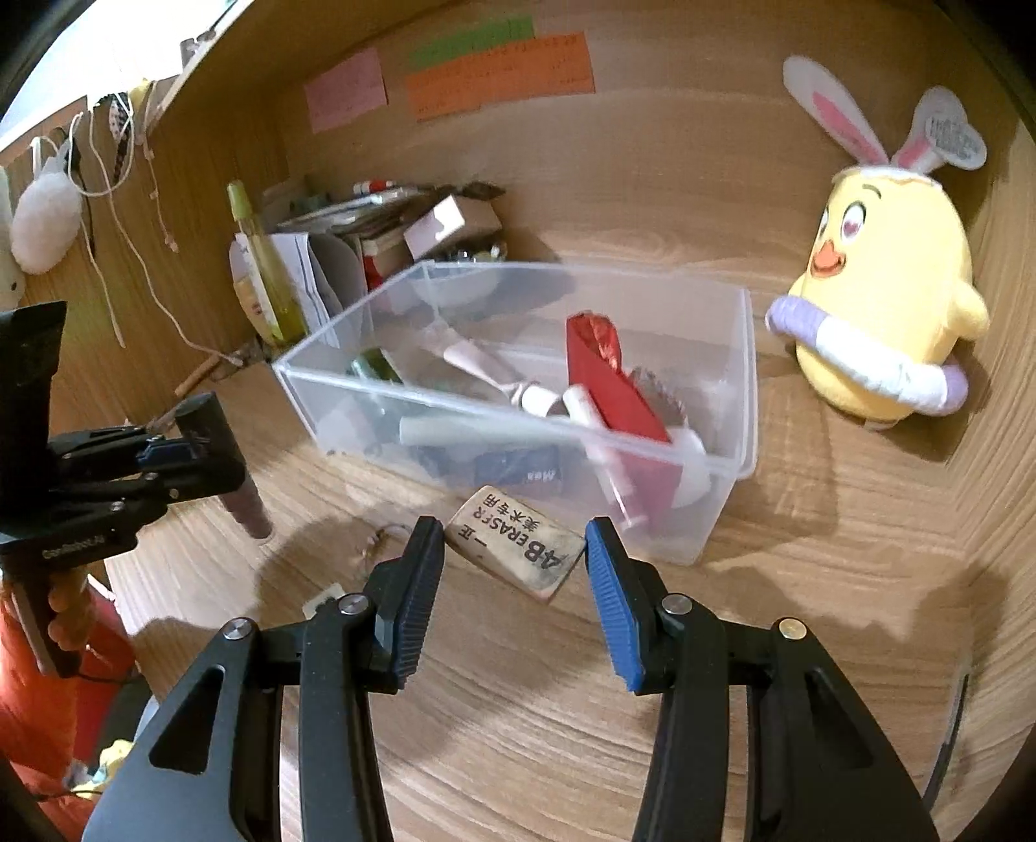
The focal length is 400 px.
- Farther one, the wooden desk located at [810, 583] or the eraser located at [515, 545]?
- The wooden desk, by depth.
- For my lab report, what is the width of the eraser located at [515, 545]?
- Roughly 2.5 cm.
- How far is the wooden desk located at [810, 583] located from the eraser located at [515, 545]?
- I'd say 14.9 cm.
